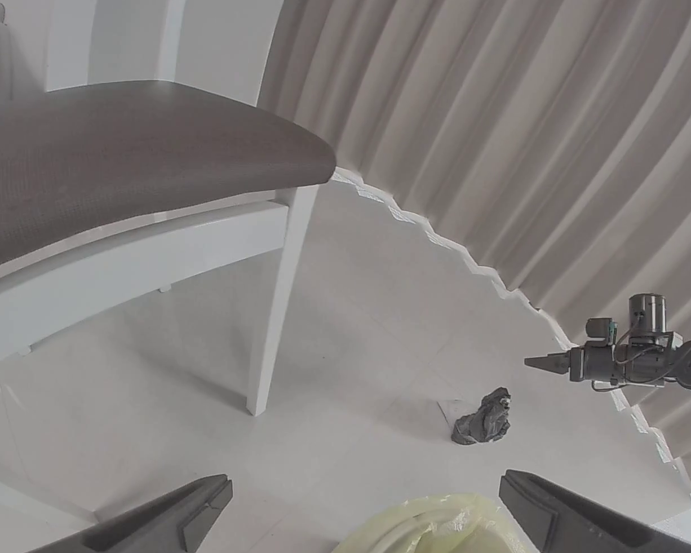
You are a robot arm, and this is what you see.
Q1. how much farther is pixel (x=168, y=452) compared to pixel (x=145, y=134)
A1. roughly 21.6 cm

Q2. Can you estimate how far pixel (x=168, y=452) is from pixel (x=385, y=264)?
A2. roughly 83.6 cm

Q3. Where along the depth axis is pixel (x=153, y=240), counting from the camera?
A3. roughly 16.2 cm

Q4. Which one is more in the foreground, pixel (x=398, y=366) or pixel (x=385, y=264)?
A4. pixel (x=398, y=366)

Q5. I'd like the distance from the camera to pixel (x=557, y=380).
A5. roughly 85.3 cm

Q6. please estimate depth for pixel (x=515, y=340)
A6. roughly 93.6 cm

